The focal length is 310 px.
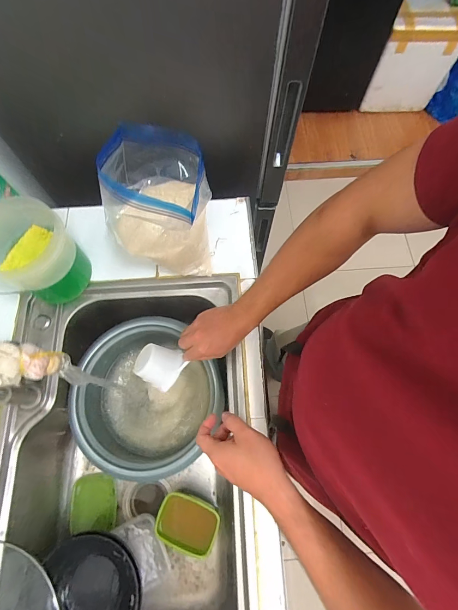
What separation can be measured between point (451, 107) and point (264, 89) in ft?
5.812

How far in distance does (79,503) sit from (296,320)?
0.894 m

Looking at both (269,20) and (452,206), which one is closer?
(452,206)

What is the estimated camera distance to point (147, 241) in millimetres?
528

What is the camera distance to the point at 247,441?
1.269 feet

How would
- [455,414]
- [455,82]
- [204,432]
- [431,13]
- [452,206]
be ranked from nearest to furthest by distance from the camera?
[455,414] < [452,206] < [204,432] < [431,13] < [455,82]

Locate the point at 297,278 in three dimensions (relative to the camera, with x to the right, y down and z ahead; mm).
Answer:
(96, -38, 430)

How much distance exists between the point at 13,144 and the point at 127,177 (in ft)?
1.133

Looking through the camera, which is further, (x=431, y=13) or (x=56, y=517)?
(x=431, y=13)

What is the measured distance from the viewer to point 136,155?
19.83 inches

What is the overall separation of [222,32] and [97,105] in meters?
0.288

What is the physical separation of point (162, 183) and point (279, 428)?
465 mm

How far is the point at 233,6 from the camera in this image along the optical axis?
0.411m

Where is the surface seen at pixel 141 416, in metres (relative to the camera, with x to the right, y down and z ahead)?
(-0.193, 0.246, 0.678)

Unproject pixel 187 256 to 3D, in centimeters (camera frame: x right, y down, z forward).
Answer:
(-7.6, -8.8, 56.4)

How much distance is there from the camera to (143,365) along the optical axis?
0.563 meters

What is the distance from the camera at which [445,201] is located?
0.885 feet

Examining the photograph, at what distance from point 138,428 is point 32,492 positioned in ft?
0.847

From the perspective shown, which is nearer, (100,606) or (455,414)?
(455,414)

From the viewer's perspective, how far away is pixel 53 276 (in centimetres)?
50.4

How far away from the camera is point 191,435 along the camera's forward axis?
2.135 ft

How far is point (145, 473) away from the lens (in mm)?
551

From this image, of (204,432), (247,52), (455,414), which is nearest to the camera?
(455,414)
